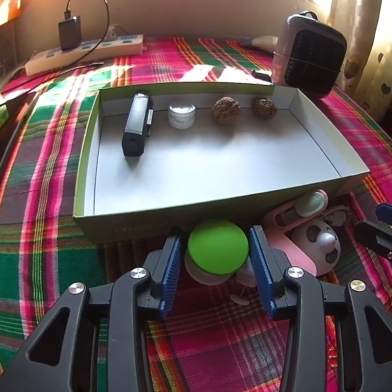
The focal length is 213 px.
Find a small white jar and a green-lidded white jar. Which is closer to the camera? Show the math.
Small white jar: at (181, 113), depth ≈ 19.3 cm
Green-lidded white jar: at (217, 247), depth ≈ 10.8 cm
Compare the depths: 10.8 < 19.3
Answer: green-lidded white jar
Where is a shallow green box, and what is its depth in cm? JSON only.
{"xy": [133, 225], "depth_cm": 11.4}
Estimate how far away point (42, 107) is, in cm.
19.8
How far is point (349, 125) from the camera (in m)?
0.29
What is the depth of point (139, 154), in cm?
16.9
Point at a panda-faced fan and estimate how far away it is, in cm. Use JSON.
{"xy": [319, 247], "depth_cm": 12.7}
